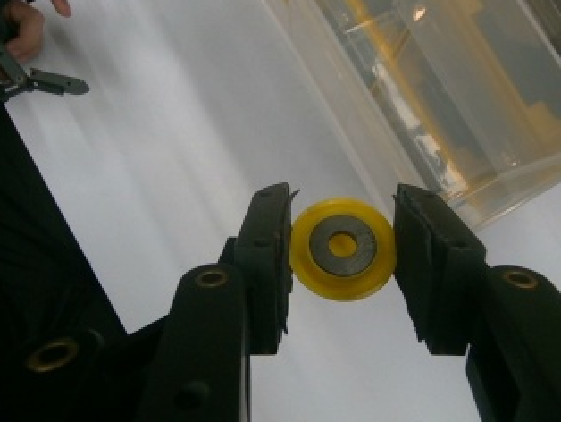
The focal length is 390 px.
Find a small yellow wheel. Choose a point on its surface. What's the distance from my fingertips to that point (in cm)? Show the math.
Where the fingertips would meet: pixel (342, 229), depth ≈ 11.2 cm
Small yellow wheel: pixel (342, 258), depth ≈ 9.7 cm
Forward = object depth - fingertip depth = 9.7 - 11.2 = -1.5 cm
Right of the fingertips ≈ -0.1 cm
Down from the fingertips ≈ 0.6 cm
Total distance = sqrt(forward^2 + right^2 + down^2) = sqrt((-1.5)^2 + (-0.1)^2 + 0.6^2) = 1.6 cm
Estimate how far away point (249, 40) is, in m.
0.43
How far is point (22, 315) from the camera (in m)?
0.43
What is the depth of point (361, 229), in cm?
9.7
